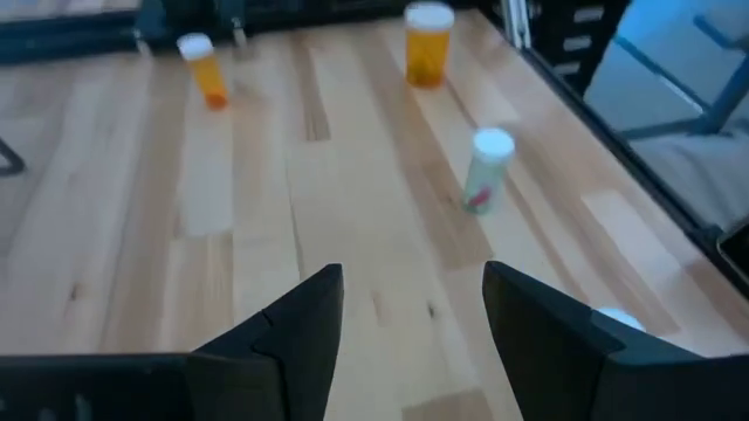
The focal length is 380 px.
Splitting the image with a vertical line between the cap seen at x=493, y=140 and the small orange bottle seen at x=193, y=45, is the cap seen at x=493, y=140 in the left or right part?
1. right
2. left
-> 1
From the camera's perspective, if the gripper moves sideways to knock the small orange bottle seen at x=193, y=45 aside, is the gripper side closest to the small orange bottle seen at x=193, y=45 its right or left?
1. right
2. left
-> 2
Scanning the photo from top to bottom, which of the cap seen at x=493, y=140 or the small orange bottle seen at x=193, y=45 would you reach last?
1. the cap
2. the small orange bottle
-> 1
Which vertical line of a 3x3 composition grid lies closer to the cap seen at x=493, y=140: left or right?
1. right
2. left
-> 1
